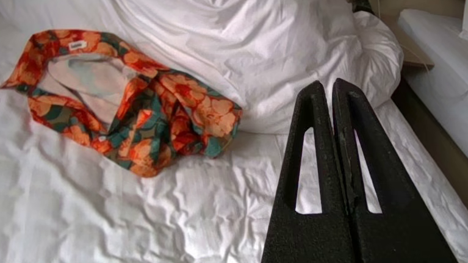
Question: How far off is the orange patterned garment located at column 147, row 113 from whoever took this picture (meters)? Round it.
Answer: about 0.73 m

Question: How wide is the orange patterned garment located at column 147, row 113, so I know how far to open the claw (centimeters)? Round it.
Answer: about 21 cm

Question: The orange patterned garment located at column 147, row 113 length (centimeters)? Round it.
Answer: about 44 cm

